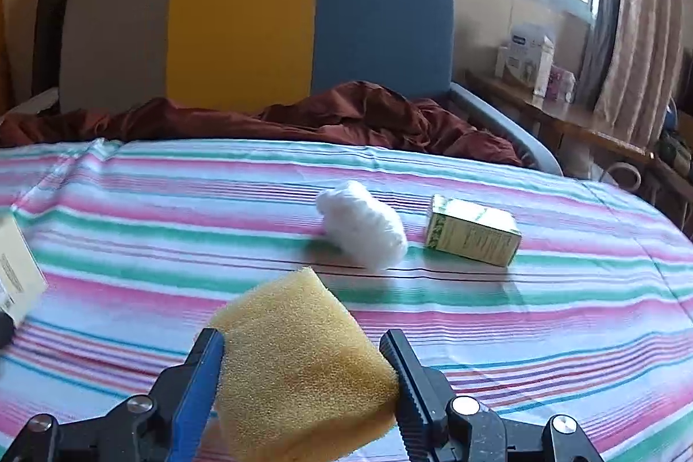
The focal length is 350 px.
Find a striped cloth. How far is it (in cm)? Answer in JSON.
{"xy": [532, 330], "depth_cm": 18.5}
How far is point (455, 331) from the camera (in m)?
0.18
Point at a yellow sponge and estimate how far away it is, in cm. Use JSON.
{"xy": [303, 370], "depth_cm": 10.0}
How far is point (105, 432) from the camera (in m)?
0.06
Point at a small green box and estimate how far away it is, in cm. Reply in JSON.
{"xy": [472, 238], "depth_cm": 23.3}
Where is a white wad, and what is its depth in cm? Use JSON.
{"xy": [363, 226], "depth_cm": 21.4}
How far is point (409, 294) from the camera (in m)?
0.21
